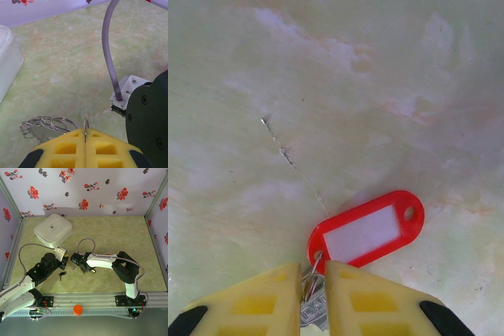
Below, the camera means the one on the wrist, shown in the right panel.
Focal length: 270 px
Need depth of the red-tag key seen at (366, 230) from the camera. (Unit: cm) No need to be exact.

around 10 cm

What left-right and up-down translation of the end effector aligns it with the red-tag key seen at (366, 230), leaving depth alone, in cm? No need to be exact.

right by 2 cm; up by 1 cm

